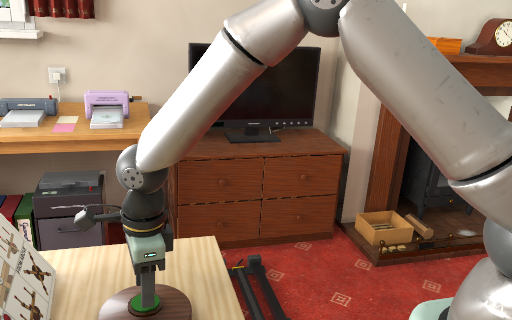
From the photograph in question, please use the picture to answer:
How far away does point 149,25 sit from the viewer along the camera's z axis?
91.97 inches

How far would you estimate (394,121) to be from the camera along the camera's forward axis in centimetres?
253.0

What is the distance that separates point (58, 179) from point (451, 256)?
217.5 cm

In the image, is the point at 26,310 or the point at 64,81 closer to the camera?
the point at 26,310

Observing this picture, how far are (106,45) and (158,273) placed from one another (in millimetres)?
1764

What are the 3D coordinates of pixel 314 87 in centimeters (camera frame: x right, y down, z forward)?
(33.8, -41.9, 249.6)

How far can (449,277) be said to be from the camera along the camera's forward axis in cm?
232.4

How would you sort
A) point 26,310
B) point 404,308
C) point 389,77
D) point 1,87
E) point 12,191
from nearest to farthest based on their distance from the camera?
point 389,77, point 26,310, point 404,308, point 1,87, point 12,191

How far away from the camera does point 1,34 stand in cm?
203.5

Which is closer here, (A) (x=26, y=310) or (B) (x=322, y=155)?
(A) (x=26, y=310)

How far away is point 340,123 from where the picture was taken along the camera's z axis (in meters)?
2.695

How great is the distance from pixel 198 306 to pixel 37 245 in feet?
5.490

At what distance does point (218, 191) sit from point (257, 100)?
56.1 cm

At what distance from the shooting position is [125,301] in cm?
76.0

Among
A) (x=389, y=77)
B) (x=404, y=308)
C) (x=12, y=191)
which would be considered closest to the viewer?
(x=389, y=77)

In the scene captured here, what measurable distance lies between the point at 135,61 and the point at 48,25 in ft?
1.496

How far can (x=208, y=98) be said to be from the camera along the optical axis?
55.7cm

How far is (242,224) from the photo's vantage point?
2405 mm

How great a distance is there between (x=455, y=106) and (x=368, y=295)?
6.082ft

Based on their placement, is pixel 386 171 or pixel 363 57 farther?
pixel 386 171

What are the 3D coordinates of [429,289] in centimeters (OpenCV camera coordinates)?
(89.0, 66.4, 221.4)

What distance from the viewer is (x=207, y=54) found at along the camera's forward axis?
0.551m

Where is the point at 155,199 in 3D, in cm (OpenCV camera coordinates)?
(-15.3, 6.0, 65.6)
